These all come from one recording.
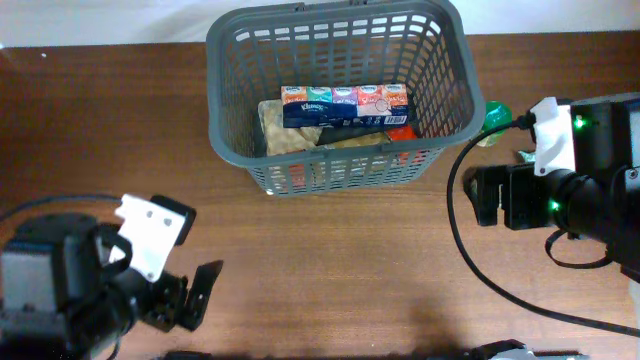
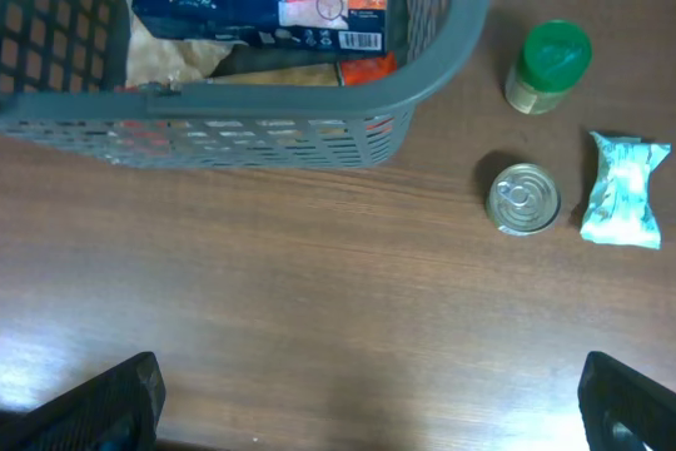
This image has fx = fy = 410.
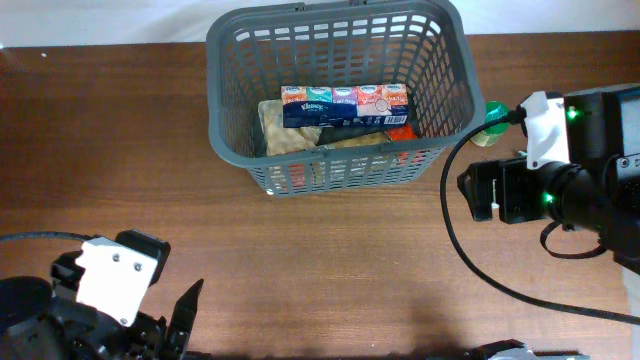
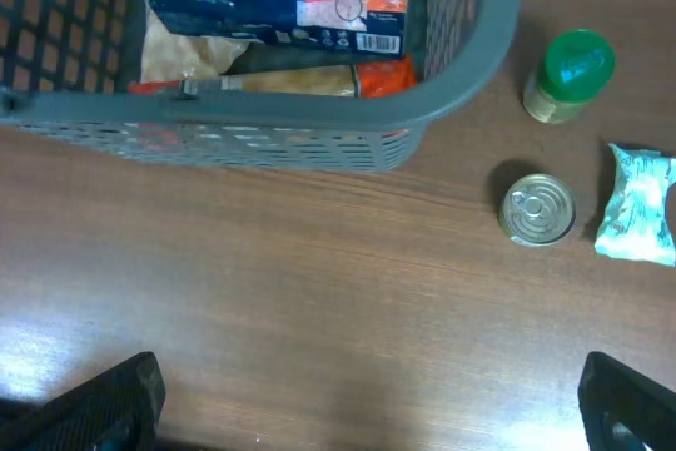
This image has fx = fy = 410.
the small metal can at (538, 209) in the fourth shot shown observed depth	43.0 centimetres
